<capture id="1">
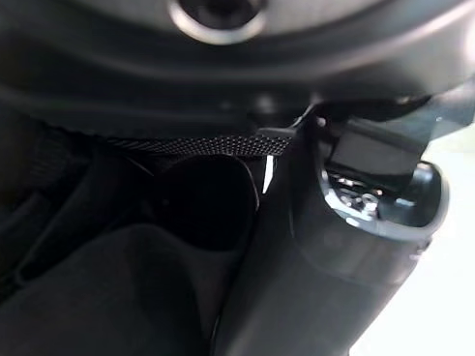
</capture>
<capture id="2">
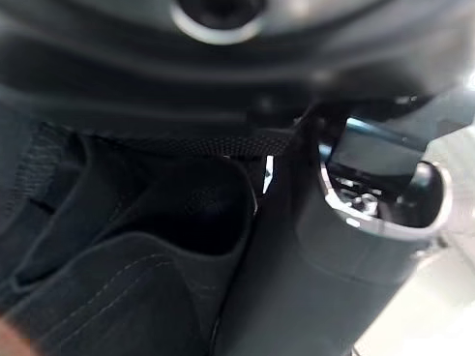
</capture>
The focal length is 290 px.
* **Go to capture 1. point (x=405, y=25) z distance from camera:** 0.045 m
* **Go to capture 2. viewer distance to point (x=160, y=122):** 0.064 m
